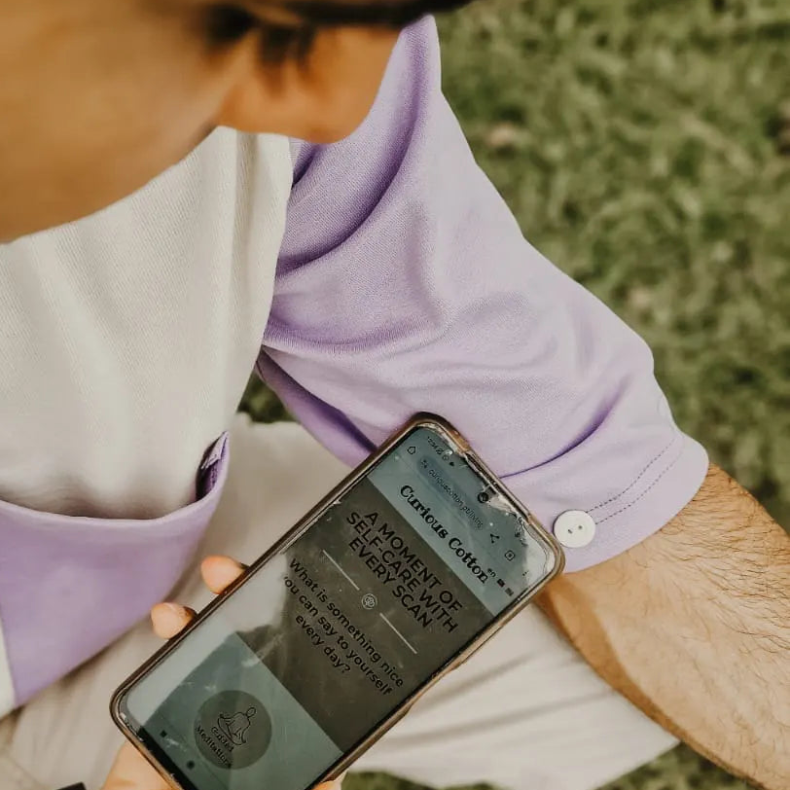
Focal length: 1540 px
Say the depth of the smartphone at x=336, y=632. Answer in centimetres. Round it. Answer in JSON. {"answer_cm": 56}
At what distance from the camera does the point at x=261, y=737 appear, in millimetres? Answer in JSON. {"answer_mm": 556}
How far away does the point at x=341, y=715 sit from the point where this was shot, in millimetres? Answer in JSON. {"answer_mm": 556}
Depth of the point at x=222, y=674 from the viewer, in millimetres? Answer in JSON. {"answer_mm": 560}
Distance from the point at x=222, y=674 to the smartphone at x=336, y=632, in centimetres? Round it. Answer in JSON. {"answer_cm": 4}
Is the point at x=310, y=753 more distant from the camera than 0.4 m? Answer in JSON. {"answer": true}
